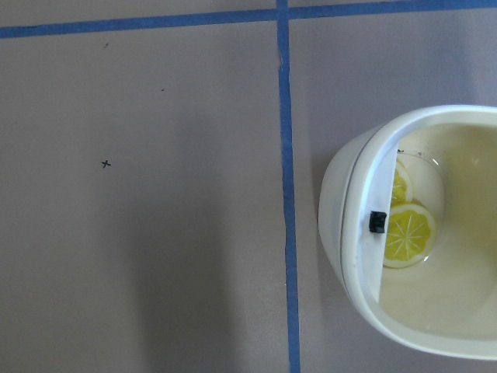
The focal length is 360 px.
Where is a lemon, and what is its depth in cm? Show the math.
Pixel: (411, 224)
Opposite edges: (406, 266), (414, 204)
Size in pixels = √((414 - 406)² + (266 - 204)²) = 63 px
Actual size ≈ 5.7 cm
Distance = focal length × actual size / size in pixels = 360 × 5.7 / 63 = 32.6 cm
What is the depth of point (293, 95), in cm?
32.3
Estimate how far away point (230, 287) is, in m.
0.334
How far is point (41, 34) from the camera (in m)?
0.328
